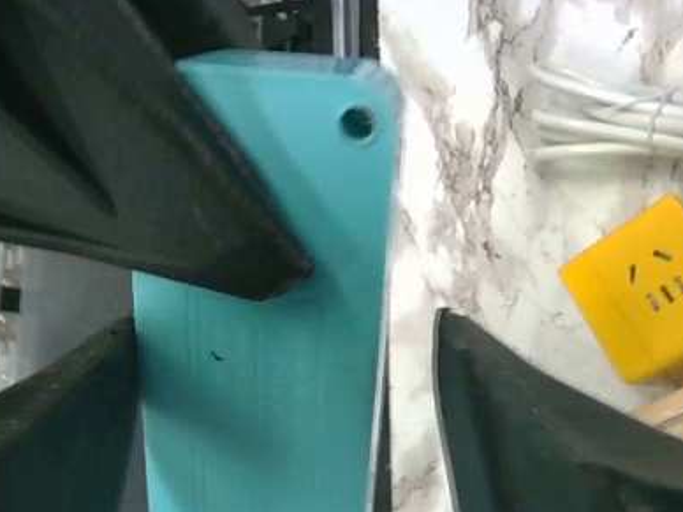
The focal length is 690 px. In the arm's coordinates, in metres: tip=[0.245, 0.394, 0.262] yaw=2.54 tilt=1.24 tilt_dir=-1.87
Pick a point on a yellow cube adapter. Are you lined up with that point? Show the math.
Yellow cube adapter: pixel (669, 314)
Going straight down, the gripper lands at: (293, 331)
Gap right in the image ≈ 0.026 m
Gap up in the image ≈ 0.021 m
Image right, in the arm's axes = (cos(yaw), sin(yaw)) = (cos(2.54), sin(2.54)) = (-0.824, 0.566)
Image up, in the arm's axes = (-sin(yaw), cos(yaw)) = (-0.566, -0.824)
Move = gap right × image right + gap up × image up = 0.026 × (-0.824, 0.566) + 0.021 × (-0.566, -0.824) = (-0.033, -0.003) m
Target = tip + move = (0.245, 0.394) + (-0.033, -0.003) = (0.212, 0.391) m
Distance to move = √((-0.033)² + (-0.003)²) = 0.033 m
Lined up (within 0.02 m)? 0.033 ≥ 0.02, so no
